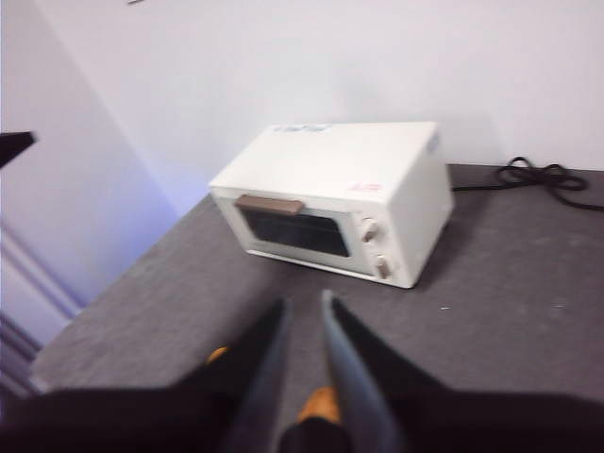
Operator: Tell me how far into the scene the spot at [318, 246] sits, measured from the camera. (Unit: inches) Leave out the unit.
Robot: 28.3
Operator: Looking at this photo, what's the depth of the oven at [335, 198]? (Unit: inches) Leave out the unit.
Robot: 23.7
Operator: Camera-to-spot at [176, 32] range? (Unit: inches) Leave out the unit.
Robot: 40.2
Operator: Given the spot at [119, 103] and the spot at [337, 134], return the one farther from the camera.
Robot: spot at [119, 103]
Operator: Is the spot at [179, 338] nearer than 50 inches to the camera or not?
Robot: yes
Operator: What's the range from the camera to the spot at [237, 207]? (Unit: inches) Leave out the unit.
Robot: 29.2
